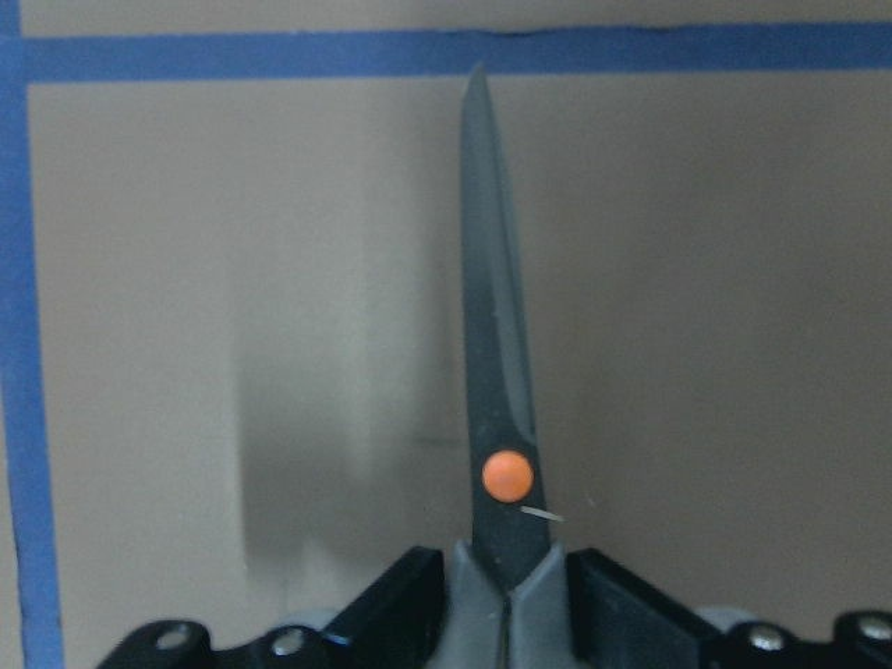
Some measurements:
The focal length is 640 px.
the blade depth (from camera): 13 centimetres
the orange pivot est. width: 1 centimetre
